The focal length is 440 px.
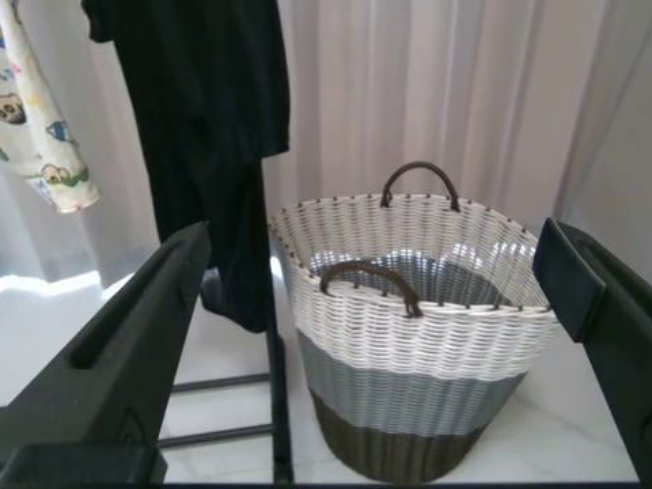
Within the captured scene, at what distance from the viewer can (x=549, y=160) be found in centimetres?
135.8

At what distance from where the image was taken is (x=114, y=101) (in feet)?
3.703

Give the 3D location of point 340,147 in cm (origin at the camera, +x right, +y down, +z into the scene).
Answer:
(4.1, -28.6, 129.0)

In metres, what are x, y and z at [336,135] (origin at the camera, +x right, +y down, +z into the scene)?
(0.028, -0.316, 1.266)

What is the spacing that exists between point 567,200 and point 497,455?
3.001 feet

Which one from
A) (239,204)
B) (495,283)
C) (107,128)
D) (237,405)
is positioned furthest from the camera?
(107,128)

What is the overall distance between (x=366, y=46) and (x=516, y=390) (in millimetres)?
928

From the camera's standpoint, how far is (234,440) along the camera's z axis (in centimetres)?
92.7

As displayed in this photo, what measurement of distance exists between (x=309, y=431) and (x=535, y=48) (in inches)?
44.76

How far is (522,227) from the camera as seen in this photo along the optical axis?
75.0cm

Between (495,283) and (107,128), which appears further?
(107,128)

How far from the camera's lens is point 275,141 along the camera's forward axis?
47.0cm

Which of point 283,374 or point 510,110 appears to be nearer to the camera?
point 283,374

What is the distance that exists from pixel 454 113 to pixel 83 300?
3.941 feet

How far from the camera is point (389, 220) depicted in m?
0.878

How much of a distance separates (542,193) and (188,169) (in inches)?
47.52

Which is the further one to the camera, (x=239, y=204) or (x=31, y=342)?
(x=31, y=342)

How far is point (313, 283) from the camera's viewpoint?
63.6 cm

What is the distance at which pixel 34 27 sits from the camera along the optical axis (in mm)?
1005

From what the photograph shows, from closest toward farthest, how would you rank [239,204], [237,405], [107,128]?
1. [239,204]
2. [237,405]
3. [107,128]

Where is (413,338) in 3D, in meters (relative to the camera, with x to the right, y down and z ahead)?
(0.123, 0.133, 0.619)

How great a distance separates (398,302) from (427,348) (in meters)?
0.089

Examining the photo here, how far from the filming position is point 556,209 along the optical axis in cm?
145.7
